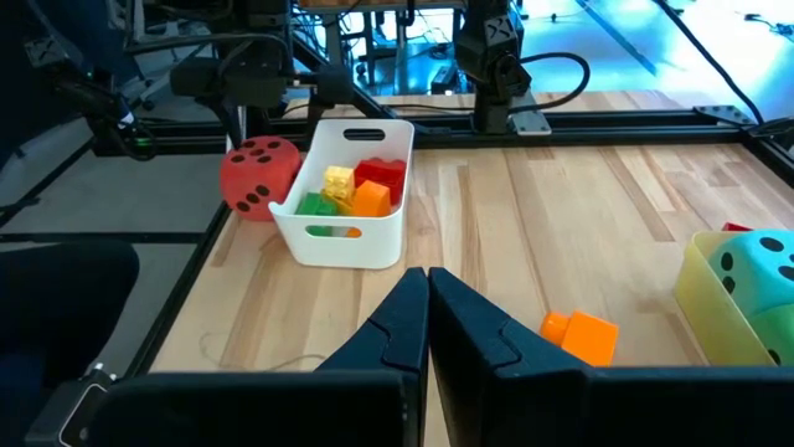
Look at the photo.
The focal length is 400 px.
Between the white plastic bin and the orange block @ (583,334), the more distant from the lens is the white plastic bin.
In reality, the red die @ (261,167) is 3.3 inches wide.
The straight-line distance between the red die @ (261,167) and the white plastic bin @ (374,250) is 6.6 inches.
